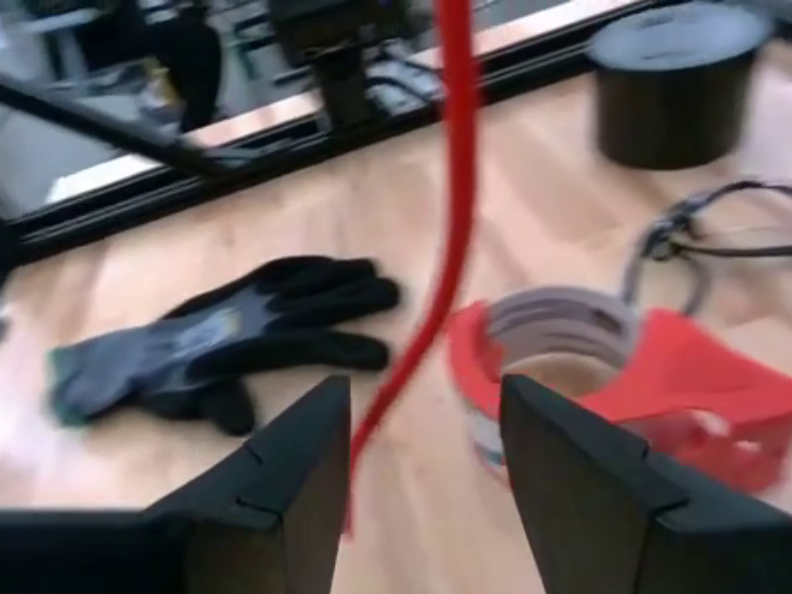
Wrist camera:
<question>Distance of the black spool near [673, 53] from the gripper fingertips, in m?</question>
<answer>I estimate 0.355 m.</answer>
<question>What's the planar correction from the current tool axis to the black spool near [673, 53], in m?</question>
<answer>Move the gripper 0.182 m to the right and 0.082 m up.</answer>
